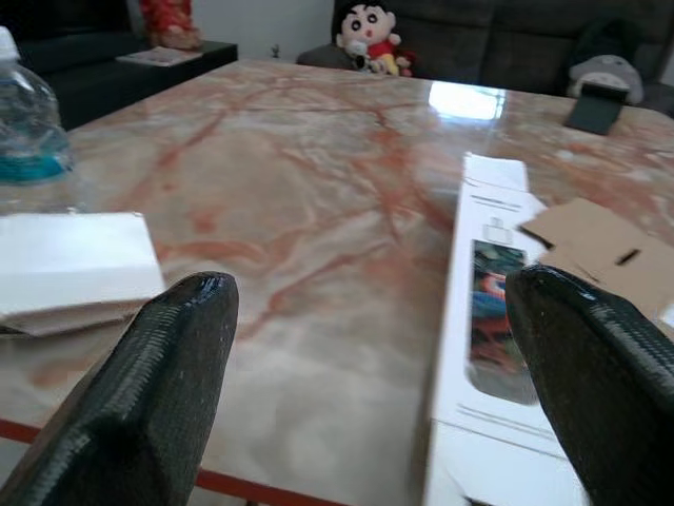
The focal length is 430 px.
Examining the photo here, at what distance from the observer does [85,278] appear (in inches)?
9.57

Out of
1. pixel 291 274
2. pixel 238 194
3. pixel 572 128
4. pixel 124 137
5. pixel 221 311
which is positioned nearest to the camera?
pixel 221 311

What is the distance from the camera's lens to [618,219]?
1.131ft

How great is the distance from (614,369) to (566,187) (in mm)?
456

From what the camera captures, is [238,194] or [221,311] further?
[238,194]

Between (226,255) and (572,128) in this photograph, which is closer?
(226,255)

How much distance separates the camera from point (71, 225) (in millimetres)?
284

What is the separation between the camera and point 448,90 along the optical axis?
81.8 centimetres

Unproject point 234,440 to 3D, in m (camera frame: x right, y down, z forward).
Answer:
(-0.049, 0.085, 0.192)

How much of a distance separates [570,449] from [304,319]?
19.2cm

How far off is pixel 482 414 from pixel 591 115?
25.51 inches

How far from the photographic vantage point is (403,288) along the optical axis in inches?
11.55

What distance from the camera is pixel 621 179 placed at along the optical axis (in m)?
0.498

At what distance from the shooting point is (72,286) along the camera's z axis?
235 millimetres

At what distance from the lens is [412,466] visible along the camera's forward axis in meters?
0.187

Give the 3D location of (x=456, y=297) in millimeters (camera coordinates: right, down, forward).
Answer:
(64, 27, 240)

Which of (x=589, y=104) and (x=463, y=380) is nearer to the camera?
(x=463, y=380)

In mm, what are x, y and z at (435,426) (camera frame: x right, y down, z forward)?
(38, 71, 172)

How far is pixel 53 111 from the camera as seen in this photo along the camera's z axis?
295mm

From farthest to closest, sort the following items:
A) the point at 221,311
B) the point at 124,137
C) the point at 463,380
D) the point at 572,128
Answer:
the point at 572,128 → the point at 124,137 → the point at 463,380 → the point at 221,311

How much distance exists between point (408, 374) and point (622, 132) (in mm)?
650

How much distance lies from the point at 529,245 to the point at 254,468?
22.4cm

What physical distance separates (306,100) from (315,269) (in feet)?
1.466
